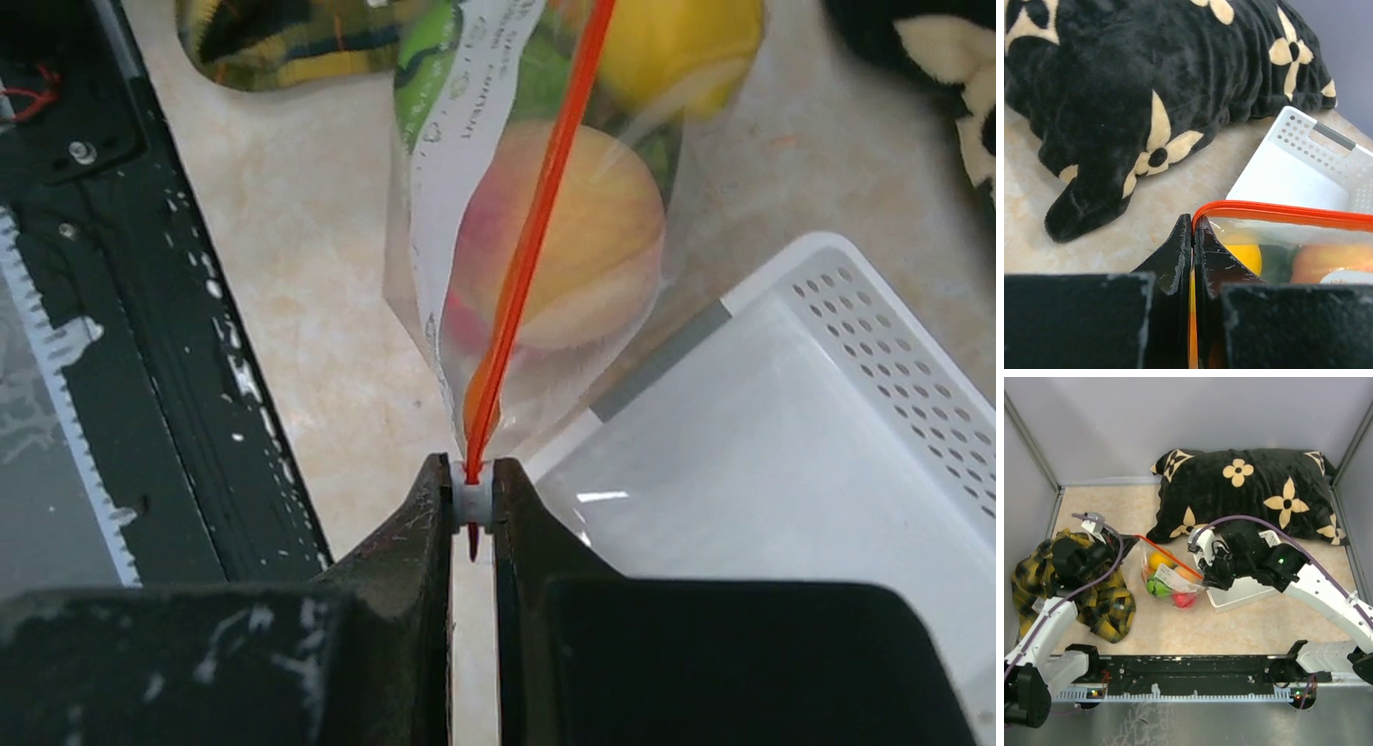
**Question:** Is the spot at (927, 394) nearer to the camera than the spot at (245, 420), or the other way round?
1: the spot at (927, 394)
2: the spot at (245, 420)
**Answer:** 1

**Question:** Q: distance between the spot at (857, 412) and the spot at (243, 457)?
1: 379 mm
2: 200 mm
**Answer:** 1

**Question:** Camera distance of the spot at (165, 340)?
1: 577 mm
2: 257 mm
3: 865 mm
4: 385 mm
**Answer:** 4

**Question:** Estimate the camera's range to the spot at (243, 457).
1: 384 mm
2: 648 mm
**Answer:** 1

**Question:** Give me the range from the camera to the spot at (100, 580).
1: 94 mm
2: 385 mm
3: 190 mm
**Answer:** 2

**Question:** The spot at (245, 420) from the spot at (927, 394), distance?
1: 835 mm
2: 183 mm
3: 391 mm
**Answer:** 3

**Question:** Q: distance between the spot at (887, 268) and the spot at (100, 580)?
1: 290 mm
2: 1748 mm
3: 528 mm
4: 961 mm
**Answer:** 3

